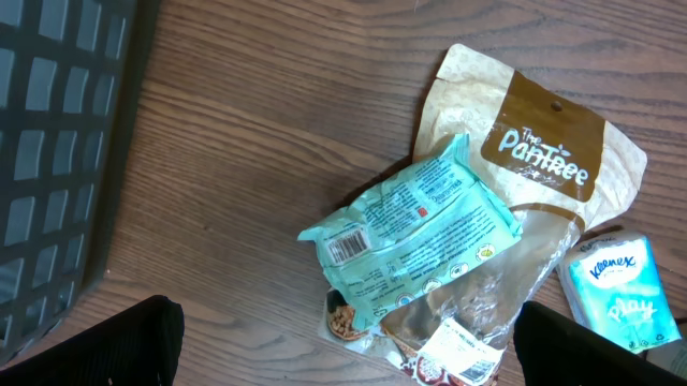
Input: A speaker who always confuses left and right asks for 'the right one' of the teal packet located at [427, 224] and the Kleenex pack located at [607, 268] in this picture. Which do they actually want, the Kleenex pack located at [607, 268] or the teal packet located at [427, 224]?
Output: the teal packet
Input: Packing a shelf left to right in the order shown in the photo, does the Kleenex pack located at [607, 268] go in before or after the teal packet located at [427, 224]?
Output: after
